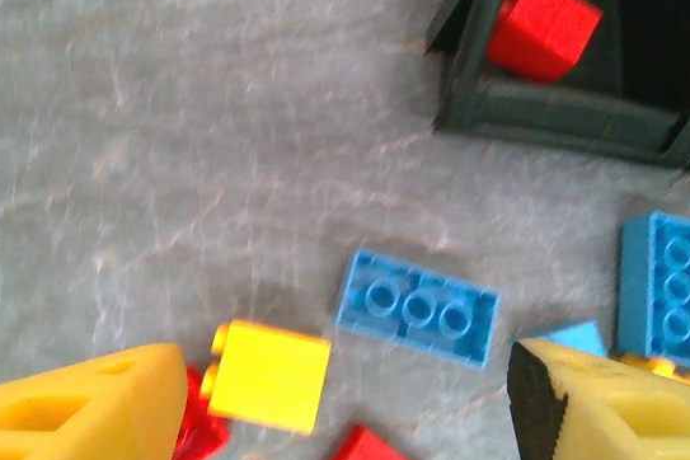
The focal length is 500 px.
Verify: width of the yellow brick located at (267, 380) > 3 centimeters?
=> Yes
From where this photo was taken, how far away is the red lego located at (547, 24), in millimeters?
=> The camera is 231 millimeters from the red lego located at (547, 24).
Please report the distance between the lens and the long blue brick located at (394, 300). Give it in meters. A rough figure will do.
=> Roughly 0.20 meters from the viewpoint.
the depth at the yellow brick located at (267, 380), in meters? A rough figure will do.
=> The depth is 0.18 meters.
